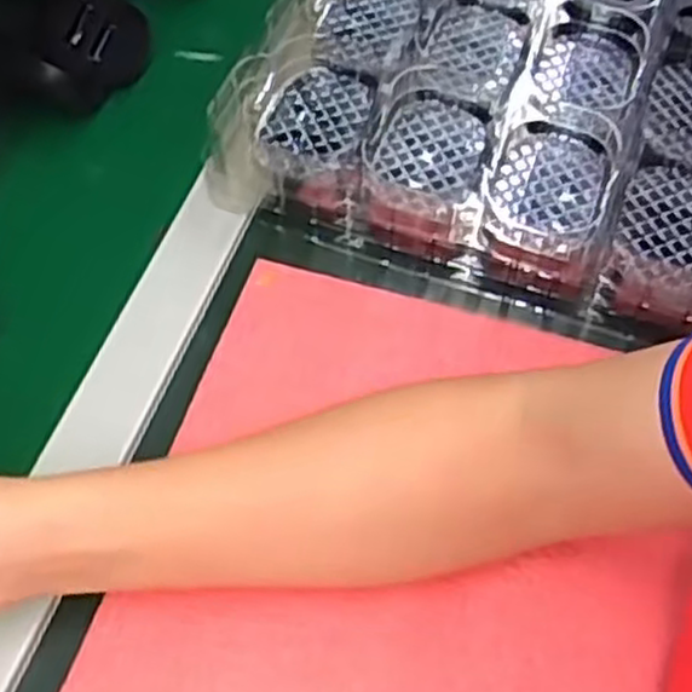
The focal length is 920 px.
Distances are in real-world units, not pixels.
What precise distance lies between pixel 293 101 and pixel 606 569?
1.060 feet

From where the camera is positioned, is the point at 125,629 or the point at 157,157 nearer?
the point at 125,629

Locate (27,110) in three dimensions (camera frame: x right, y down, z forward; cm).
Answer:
(-21.1, -15.7, 61.6)

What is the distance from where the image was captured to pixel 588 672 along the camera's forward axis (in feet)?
1.371

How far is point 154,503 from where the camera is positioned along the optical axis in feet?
1.305

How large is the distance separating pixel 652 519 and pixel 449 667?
114 mm

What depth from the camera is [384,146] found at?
1.769 ft

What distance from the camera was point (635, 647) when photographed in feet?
1.381

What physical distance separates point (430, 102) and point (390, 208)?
88 millimetres

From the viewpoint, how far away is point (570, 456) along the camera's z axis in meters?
0.385

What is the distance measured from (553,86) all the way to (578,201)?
0.092 meters

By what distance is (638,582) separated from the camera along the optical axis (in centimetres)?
43.3

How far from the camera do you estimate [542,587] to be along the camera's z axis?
43.6 cm

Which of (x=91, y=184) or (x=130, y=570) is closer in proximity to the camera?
(x=130, y=570)

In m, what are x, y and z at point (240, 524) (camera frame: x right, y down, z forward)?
(-0.044, 0.074, 0.401)

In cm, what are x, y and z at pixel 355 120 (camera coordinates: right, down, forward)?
(0.6, -13.8, 55.2)

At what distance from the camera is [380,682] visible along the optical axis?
419 mm

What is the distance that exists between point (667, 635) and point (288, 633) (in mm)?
171

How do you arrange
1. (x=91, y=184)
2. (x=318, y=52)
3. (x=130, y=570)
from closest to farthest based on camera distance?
(x=130, y=570), (x=318, y=52), (x=91, y=184)

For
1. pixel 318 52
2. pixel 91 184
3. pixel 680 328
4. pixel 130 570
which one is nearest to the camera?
pixel 130 570

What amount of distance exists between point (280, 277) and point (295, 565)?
0.177m

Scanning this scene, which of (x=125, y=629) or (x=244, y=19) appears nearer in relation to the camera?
(x=125, y=629)

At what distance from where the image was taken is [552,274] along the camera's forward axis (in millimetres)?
505
